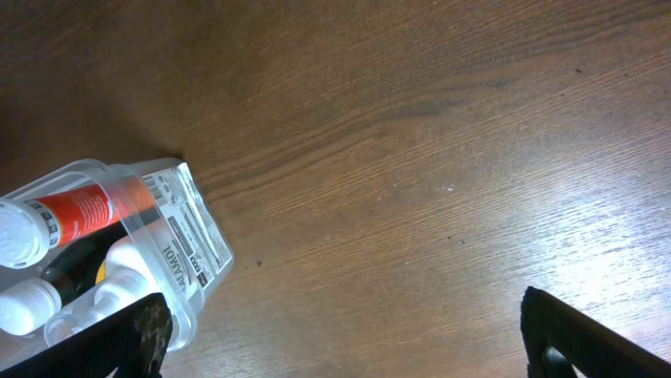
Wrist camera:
left/right shift for the container at (159, 176) (centimeters; count right as positive):
-13
the container at (159, 176) approach depth from the fingertips (centimeters):
16
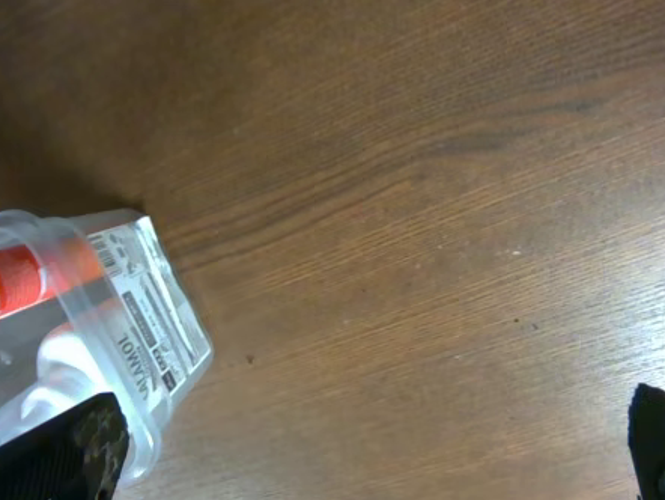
left/right shift for the container at (107, 335) (centimeters; positive means right):
-11
the container at (107, 335) approach depth from the fingertips (centimeters):
11
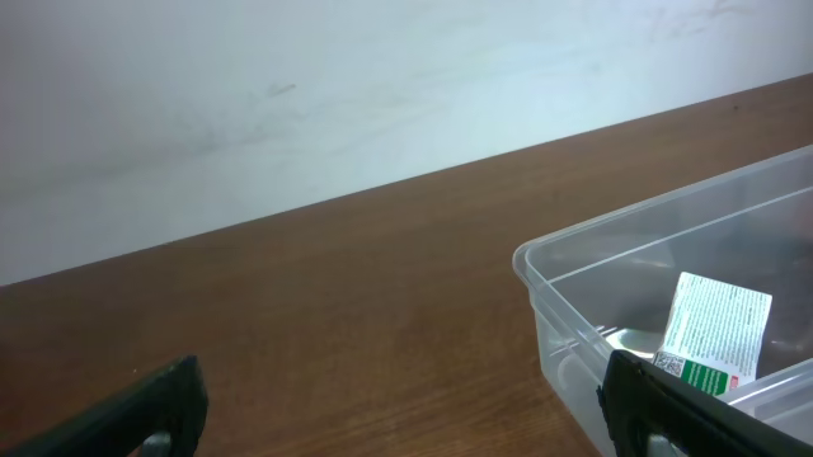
left/right shift for the container at (724, 230) (centimeters; count right as positive):
23
the container at (724, 230) approach depth from the fingertips (centimeters):
20
